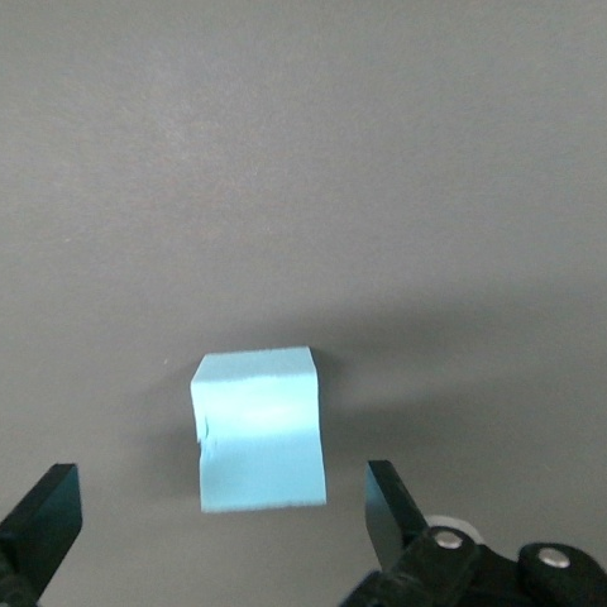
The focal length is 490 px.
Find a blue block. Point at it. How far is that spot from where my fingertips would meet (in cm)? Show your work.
Where the fingertips would meet: pixel (224, 494), depth ≈ 16.4 cm
Blue block: pixel (256, 398), depth ≈ 21.0 cm
Ahead = object depth - fingertip depth = 21.0 - 16.4 = 4.6 cm
Right of the fingertips ≈ 1.1 cm
Down from the fingertips ≈ -2.4 cm
Straight-line distance = √(ahead² + right² + down²) = √(4.6² + 1.1² + (-2.4)²) = 5.3 cm
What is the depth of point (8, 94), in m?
0.26
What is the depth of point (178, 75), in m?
0.26
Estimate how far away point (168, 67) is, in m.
0.26
